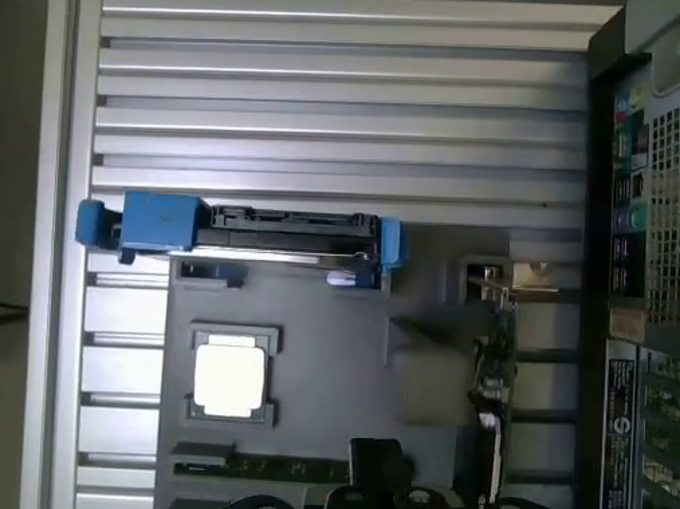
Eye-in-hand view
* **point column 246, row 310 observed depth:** 33.7 cm
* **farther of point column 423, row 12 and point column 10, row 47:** point column 10, row 47
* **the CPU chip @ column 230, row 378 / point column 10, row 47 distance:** 129.6 cm
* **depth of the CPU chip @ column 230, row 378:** 32.1 cm
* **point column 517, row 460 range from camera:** 33.8 cm
